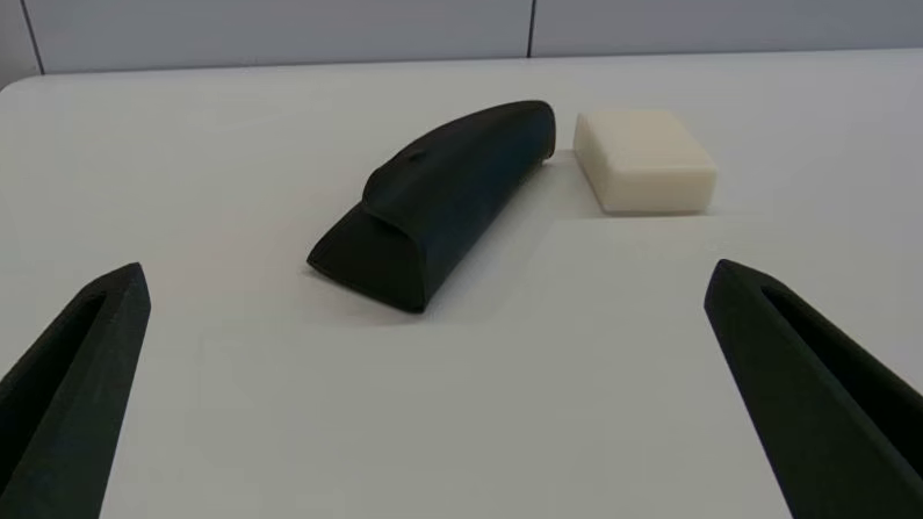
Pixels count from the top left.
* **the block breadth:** 73 mm
